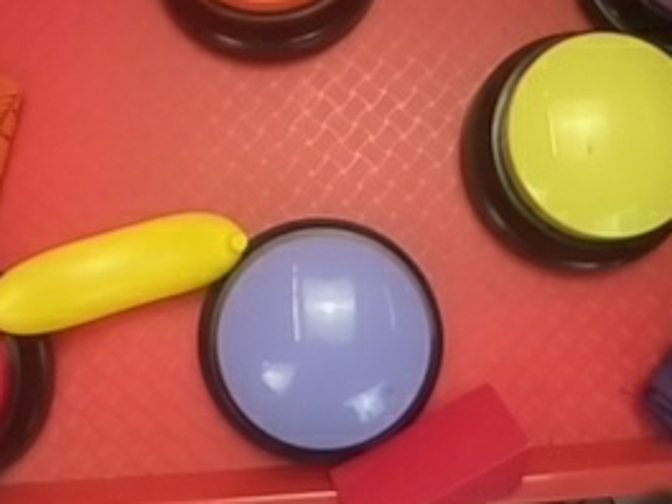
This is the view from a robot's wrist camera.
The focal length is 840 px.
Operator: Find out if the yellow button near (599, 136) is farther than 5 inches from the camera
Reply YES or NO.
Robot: YES
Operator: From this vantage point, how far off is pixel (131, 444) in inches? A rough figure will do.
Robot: about 12 inches
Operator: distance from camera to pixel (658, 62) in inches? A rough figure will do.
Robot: about 12 inches
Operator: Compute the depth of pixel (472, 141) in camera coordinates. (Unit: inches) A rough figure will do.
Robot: about 12 inches
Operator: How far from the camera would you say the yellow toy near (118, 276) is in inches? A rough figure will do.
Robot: about 11 inches
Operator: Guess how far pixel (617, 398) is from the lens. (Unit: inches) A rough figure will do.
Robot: about 12 inches
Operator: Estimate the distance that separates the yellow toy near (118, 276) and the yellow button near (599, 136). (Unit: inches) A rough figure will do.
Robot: about 7 inches
